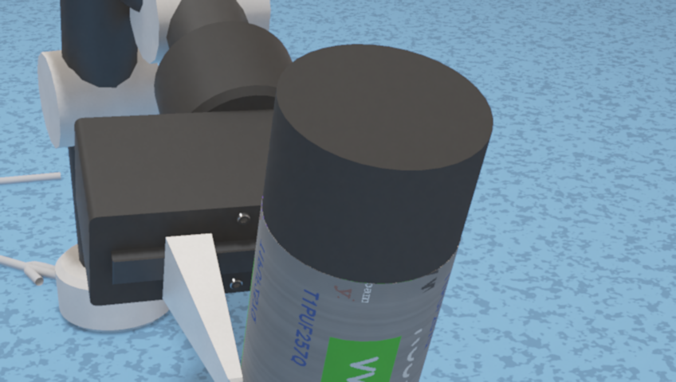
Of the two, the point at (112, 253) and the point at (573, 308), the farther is the point at (573, 308).
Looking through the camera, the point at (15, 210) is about 0.777 m away.
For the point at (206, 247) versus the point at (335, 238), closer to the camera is the point at (335, 238).
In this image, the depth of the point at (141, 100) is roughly 0.576 m.
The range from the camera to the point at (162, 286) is 0.395 m.
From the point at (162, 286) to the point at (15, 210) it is 0.421 m.
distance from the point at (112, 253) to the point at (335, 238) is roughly 0.131 m
